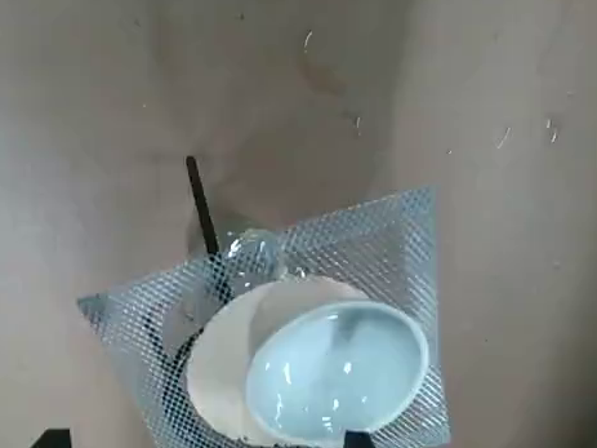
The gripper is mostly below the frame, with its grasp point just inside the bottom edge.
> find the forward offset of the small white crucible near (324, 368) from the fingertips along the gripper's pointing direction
approx. 2.3 cm
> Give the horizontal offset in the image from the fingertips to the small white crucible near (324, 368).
right by 3.9 cm
